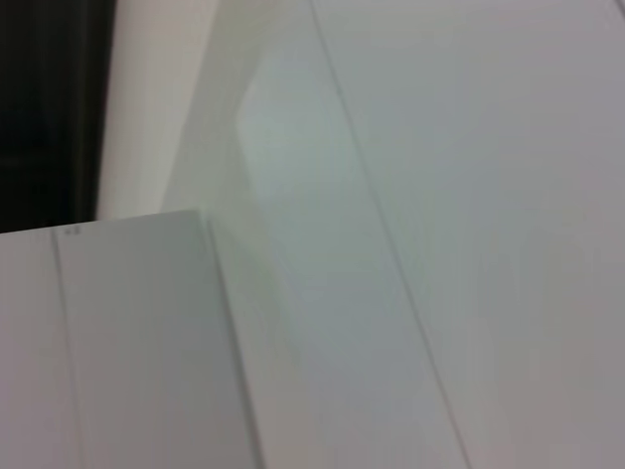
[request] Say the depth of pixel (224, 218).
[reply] 137.3 cm.
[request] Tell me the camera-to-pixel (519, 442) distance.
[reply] 56.7 cm.
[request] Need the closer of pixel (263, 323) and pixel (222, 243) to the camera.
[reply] Pixel (263, 323).
